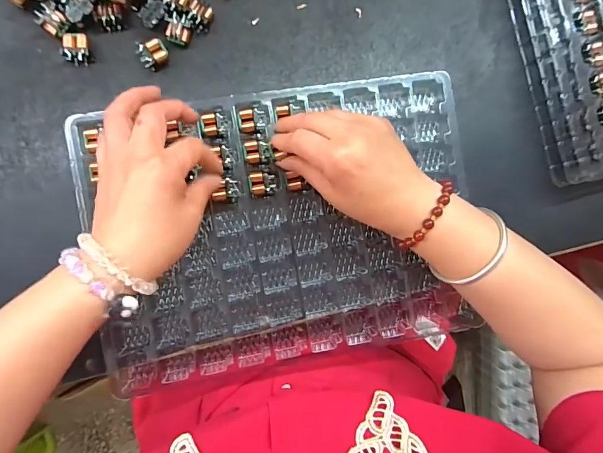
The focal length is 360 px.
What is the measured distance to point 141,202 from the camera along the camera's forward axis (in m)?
0.232

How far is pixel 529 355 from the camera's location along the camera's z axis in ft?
0.895

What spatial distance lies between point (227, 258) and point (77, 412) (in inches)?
38.71

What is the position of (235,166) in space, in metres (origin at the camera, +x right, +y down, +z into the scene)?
(-0.057, -0.052, 0.313)

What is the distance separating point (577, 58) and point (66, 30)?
0.440 meters

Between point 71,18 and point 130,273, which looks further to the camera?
point 71,18

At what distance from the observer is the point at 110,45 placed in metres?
0.312

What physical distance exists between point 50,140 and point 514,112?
43.6cm

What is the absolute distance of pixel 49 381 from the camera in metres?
0.237

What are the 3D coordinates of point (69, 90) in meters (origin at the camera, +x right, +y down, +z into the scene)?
(-0.198, -0.116, 0.309)

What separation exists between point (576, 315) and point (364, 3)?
31.3 centimetres

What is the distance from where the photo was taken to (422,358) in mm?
465

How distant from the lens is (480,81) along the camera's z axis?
1.170ft

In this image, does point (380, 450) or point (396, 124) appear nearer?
point (380, 450)

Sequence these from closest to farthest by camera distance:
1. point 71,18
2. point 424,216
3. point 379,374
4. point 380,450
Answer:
point 380,450 < point 424,216 < point 71,18 < point 379,374

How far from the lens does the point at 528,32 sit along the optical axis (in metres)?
0.348

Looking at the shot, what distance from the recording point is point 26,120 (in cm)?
30.6

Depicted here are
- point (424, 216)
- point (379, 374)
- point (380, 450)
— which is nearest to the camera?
point (380, 450)

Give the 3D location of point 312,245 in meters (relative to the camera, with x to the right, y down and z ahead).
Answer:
(0.010, 0.018, 0.334)

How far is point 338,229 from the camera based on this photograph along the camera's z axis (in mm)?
337

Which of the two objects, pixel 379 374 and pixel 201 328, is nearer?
pixel 201 328

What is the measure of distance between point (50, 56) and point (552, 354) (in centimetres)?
46.1

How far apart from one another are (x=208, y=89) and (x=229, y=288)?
17.8cm
